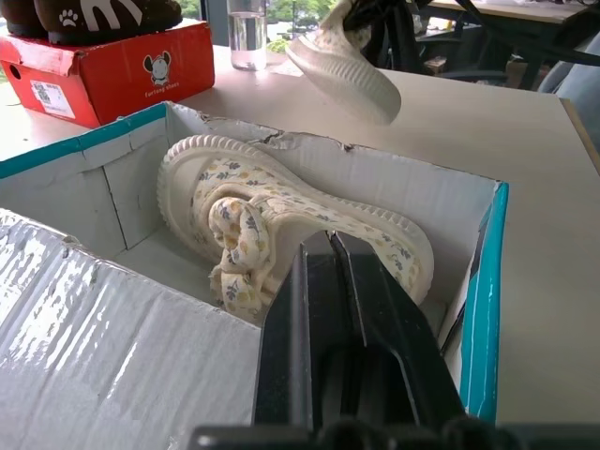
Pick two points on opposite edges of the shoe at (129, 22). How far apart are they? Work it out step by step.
Physical size ≈ 13.6 cm
Edge pixels: (41, 22), (178, 22)
Size in the image = 178 - 41 = 137 px
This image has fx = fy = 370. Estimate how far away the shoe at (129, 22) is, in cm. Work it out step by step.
Depth = focal length · physical size / size in the image = 370 · 13.6 / 137 = 36.7 cm
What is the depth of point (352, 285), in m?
0.07
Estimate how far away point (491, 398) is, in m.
0.09
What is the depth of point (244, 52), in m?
0.58
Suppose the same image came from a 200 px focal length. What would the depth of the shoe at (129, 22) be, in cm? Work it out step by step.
Depth = focal length · physical size / size in the image = 200 · 13.6 / 137 = 19.9 cm
